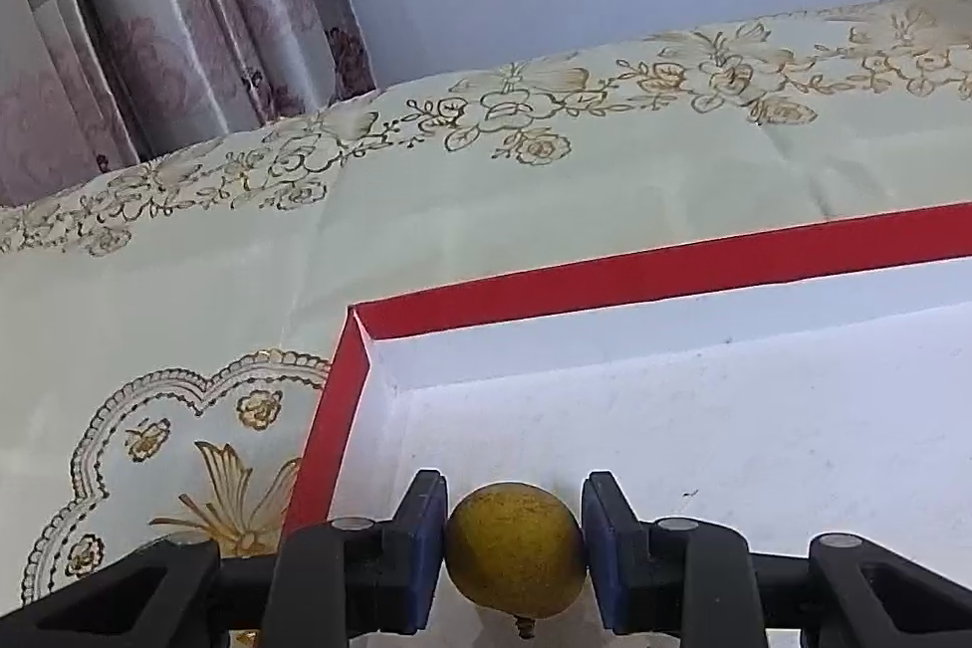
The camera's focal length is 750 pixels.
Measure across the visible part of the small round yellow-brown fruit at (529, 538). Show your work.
Physical span ≈ 2.6 cm
Edges: (469, 600), (564, 504)
Apparent span = sqrt((564 - 469)^2 + (600 - 504)^2) = 135 px
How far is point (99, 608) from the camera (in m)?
0.078
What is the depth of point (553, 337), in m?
0.224
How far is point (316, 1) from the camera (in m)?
1.009
